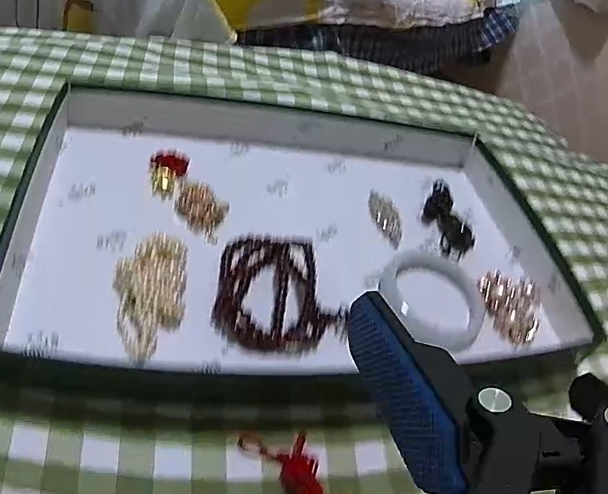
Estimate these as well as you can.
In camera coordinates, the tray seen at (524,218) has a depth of 13.5 inches.
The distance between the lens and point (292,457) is 7.5 inches.
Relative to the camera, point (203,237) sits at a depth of 10.7 inches.
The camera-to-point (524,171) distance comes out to 18.0 inches.
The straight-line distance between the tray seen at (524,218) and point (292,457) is 9.7 inches.
